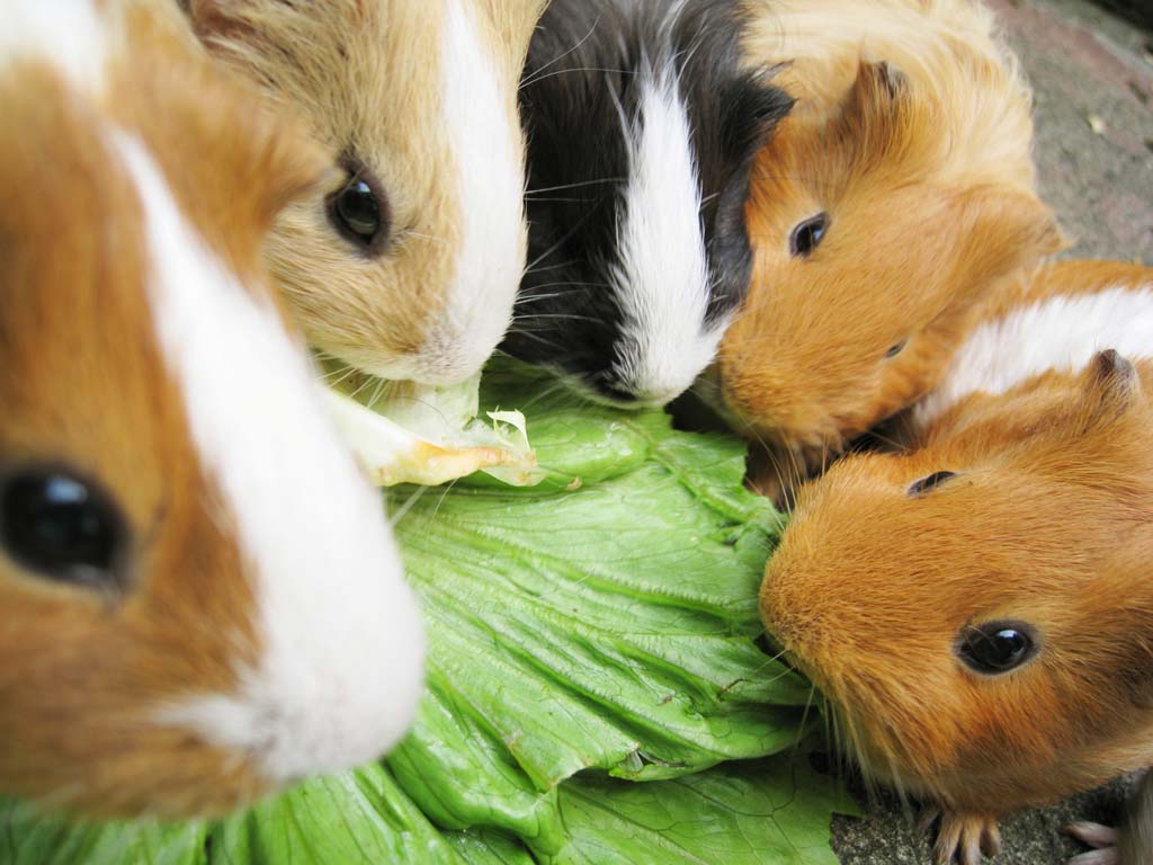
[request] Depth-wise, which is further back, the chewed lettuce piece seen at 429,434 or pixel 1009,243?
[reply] pixel 1009,243
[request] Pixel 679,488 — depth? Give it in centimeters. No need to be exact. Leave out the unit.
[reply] 30
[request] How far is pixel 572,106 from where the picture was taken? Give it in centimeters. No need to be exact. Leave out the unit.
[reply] 27
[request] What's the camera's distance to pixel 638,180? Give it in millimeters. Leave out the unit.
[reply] 261
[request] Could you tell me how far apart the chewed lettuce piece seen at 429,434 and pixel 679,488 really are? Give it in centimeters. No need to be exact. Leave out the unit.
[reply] 7
